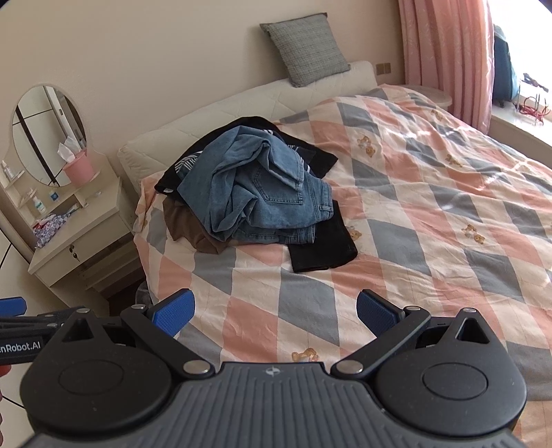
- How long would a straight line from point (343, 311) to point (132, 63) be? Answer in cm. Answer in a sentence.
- The actual distance between point (343, 311) and point (132, 63) is close to 123.2 centimeters.
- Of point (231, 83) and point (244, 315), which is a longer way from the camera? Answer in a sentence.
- Checking point (231, 83) against point (244, 315), the farther from the camera turns out to be point (231, 83).
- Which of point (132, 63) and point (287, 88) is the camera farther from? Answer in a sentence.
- Checking point (132, 63) against point (287, 88), the farther from the camera turns out to be point (287, 88).
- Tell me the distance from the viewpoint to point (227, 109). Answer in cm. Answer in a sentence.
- The distance between the lens and point (227, 109) is 105.4 centimeters.
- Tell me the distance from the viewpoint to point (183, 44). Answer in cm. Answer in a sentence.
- The depth of point (183, 44) is 87.1 centimeters.
